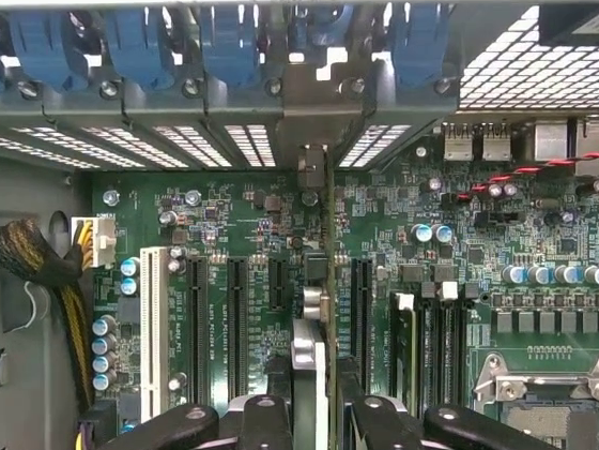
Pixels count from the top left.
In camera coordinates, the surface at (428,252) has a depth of 0.21 m.
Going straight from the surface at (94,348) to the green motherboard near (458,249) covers 0.19 m.
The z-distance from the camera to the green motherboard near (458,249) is 0.21 m.
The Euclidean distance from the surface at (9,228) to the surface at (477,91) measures 0.17 m.
